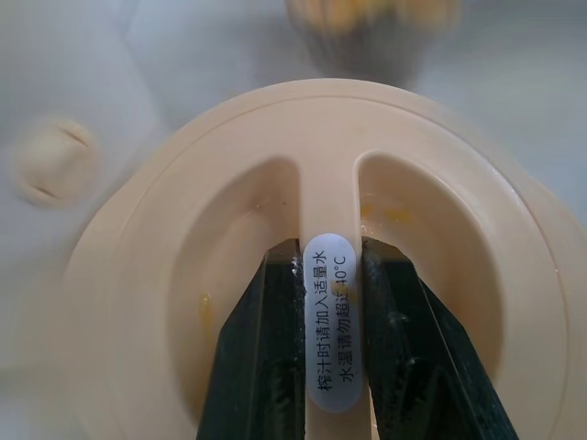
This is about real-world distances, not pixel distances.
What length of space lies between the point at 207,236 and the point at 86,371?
1.87 inches

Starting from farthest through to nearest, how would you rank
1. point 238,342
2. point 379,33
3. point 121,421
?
1. point 379,33
2. point 121,421
3. point 238,342

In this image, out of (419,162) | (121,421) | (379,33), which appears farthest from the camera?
(379,33)

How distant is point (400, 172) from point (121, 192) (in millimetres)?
86

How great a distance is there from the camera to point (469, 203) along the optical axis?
104mm

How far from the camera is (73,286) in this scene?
0.329 feet

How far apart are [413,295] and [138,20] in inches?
9.63

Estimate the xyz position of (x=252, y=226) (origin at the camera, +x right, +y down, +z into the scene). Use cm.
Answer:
(-1.3, 0.2, 12.0)

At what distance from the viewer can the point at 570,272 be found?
9.9 cm

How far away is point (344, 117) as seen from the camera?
4.49 inches

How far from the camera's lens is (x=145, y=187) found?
0.358 ft

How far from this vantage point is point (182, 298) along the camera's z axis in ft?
0.34

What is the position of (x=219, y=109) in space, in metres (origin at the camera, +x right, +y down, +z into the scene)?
(-0.024, -0.037, 0.120)

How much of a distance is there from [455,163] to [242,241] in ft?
0.23

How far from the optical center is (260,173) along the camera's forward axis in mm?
112

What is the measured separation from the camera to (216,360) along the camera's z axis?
0.204ft

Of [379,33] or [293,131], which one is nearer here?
[293,131]

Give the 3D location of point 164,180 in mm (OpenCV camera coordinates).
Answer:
(-39, -12, 109)

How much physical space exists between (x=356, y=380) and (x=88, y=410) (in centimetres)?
6.7

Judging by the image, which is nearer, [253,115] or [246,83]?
[253,115]

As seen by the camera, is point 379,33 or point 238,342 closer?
point 238,342

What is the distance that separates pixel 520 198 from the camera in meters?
0.11

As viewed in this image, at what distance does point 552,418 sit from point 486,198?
0.192 ft
